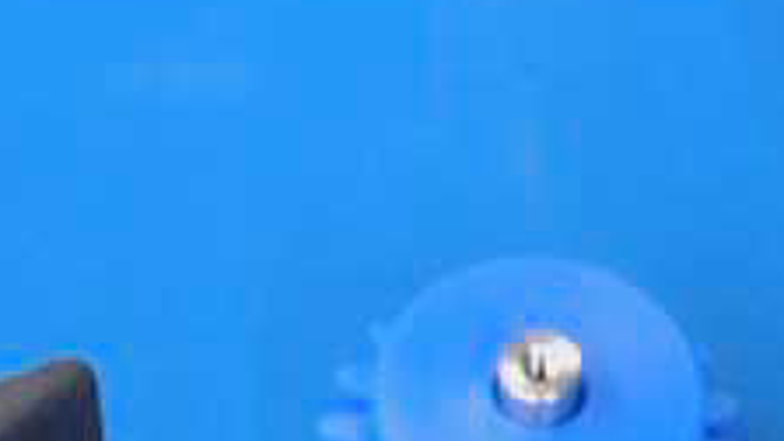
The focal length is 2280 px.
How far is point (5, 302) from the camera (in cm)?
38.7
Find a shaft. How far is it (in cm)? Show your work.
Position in the image: (537, 365)
Edges: (495, 378), (582, 378)
Size in pixels = 582 - 495 = 87 px
Real size ≈ 1.3 cm
Distance from the camera = focal length × real size / size in pixels = 2280 × 1.3 / 87 = 34.1 cm
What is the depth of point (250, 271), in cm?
39.3
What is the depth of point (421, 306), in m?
0.341
